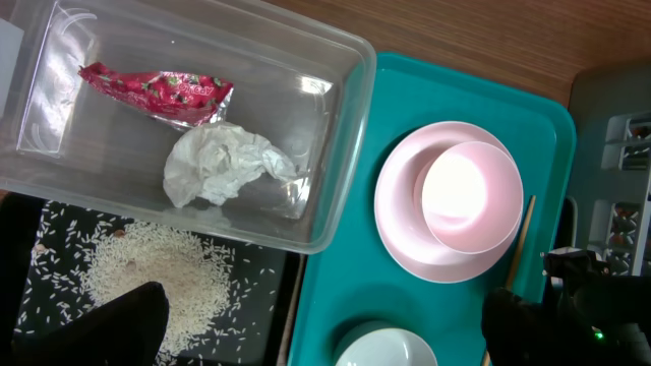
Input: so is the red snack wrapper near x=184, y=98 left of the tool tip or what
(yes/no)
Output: Yes.
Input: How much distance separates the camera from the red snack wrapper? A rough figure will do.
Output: 33 cm.
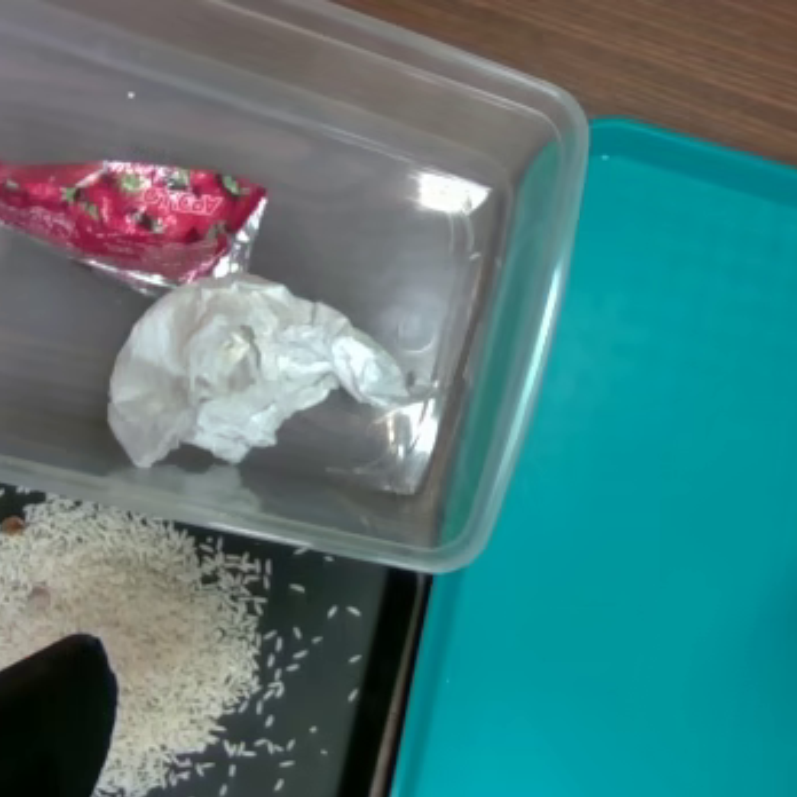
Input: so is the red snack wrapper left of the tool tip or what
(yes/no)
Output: Yes.
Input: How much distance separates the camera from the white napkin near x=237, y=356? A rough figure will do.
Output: 32 cm.
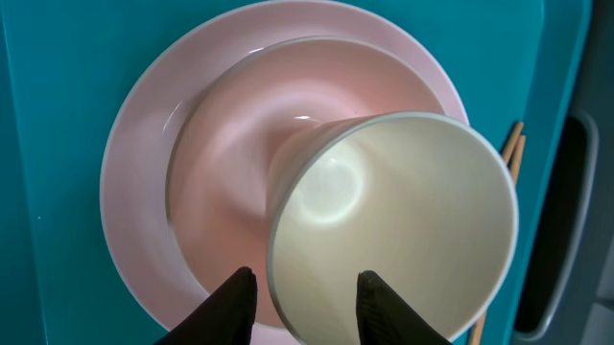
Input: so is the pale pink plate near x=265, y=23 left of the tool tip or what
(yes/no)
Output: Yes.
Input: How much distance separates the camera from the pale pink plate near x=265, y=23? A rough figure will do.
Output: 14 cm.
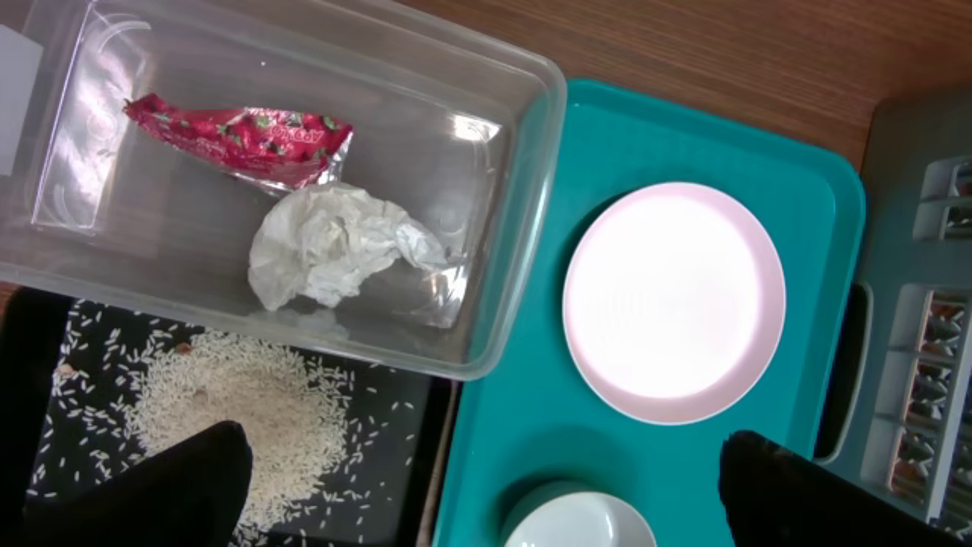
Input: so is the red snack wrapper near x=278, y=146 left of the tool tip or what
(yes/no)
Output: Yes.
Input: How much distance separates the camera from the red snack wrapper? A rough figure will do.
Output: 33 cm.
